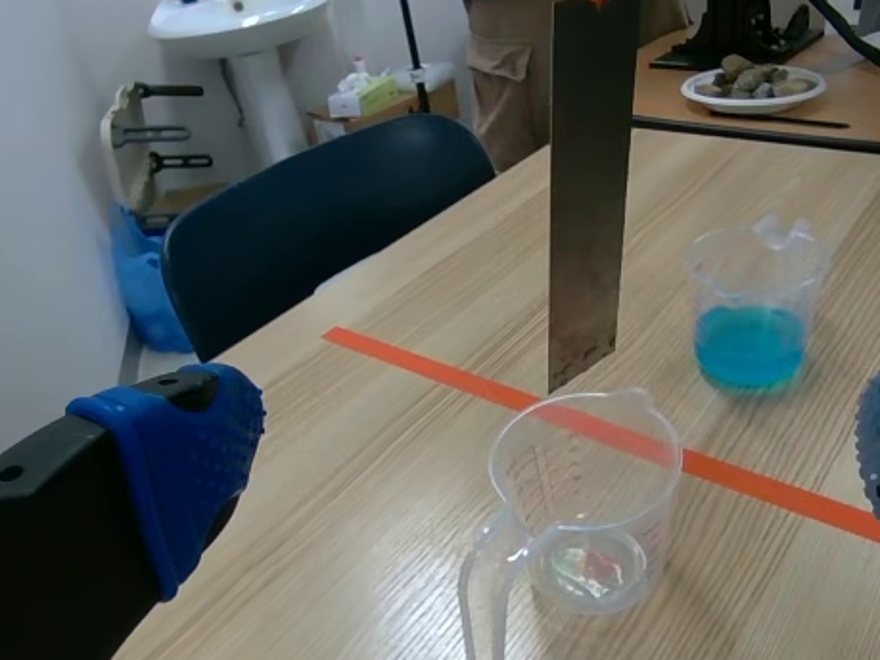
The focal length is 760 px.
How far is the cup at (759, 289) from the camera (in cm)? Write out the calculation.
Actual span ~ 12.1 cm
Edge pixels: (759, 221), (759, 388)
Span in pixels = 388 - 221 = 167 px
Depth = focal length * actual span / span in pixels = 760 * 12.1 / 167 = 55.1 cm
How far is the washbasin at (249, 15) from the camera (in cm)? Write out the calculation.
Actual span ~ 53.5 cm
Edge pixels: (148, 31), (324, 4)
Span in pixels = sqrt((324 - 148)**2 + (31 - 4)**2) = 178 px
Depth = focal length * actual span / span in pixels = 760 * 53.5 / 178 = 228.4 cm
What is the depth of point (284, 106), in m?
2.556
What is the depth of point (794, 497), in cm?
43.7
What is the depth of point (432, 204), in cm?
88.0
